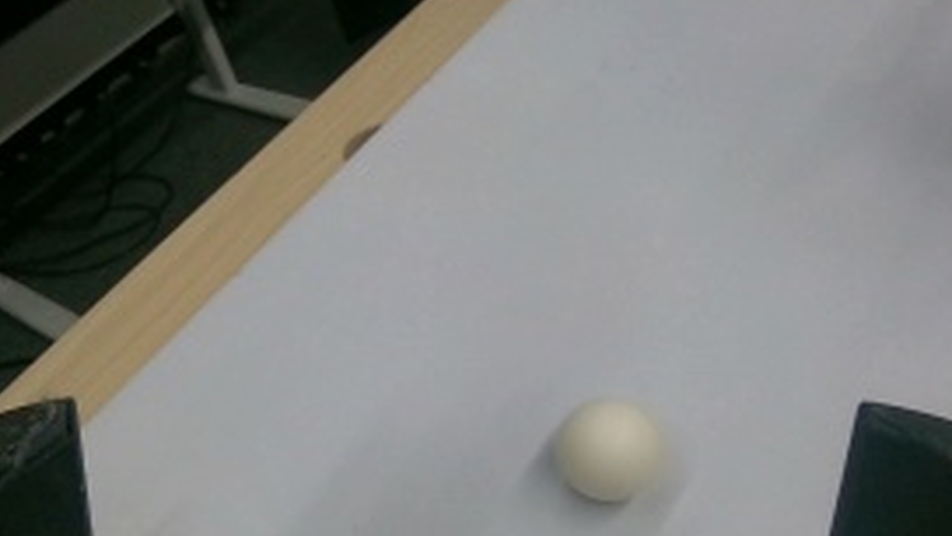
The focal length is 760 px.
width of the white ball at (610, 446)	4 cm
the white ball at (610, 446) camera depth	28 cm
